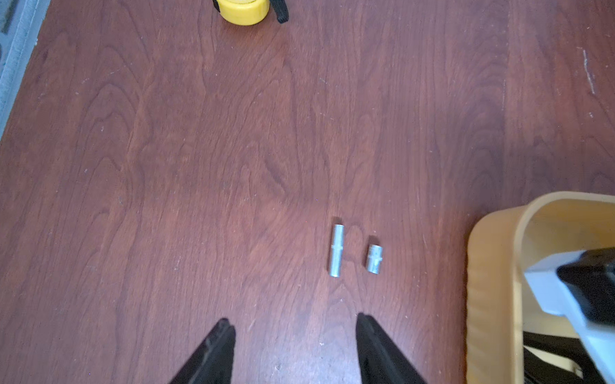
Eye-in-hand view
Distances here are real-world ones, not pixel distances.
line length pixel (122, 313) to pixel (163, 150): 15 cm
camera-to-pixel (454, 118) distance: 27 cm
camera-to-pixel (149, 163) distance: 23 cm
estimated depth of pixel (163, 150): 23 cm
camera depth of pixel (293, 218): 24 cm
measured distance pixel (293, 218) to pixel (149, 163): 16 cm
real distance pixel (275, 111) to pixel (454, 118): 20 cm
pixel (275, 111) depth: 25 cm
